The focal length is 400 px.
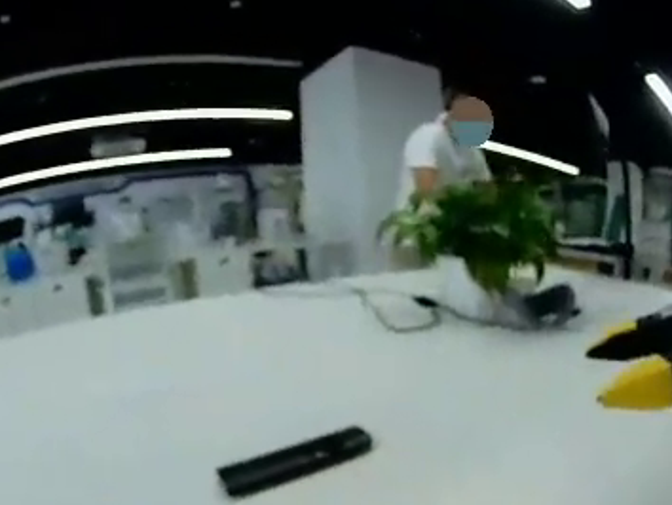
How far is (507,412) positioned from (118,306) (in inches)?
103.25

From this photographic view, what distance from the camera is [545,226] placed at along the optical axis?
28.75 inches

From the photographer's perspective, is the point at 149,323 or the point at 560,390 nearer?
the point at 560,390

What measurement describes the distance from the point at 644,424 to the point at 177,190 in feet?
14.75

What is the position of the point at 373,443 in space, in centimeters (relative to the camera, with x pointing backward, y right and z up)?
(-36.6, 3.8, -18.8)

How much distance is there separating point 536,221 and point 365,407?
20.67 inches

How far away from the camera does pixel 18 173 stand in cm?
357.5

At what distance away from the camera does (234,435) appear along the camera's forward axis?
0.39 metres

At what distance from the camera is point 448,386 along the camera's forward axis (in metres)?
0.49

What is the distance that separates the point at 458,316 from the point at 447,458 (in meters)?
0.55

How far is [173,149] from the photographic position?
4.43 metres

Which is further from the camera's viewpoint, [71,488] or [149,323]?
[149,323]

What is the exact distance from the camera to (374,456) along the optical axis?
341mm

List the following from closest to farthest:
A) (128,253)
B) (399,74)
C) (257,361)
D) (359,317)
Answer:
(257,361), (359,317), (128,253), (399,74)

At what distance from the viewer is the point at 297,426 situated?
0.40m

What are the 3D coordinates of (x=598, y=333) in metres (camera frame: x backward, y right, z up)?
(-0.697, 0.548, -0.140)

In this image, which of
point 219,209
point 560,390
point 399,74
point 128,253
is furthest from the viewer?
point 219,209

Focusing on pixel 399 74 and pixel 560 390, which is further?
pixel 399 74

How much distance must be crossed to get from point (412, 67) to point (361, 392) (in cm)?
374.9

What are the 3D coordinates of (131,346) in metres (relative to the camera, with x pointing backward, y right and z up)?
(-0.700, -0.400, -0.170)

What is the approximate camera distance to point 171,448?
0.35 metres

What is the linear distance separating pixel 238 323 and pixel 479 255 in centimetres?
52.0

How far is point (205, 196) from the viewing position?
170.32 inches
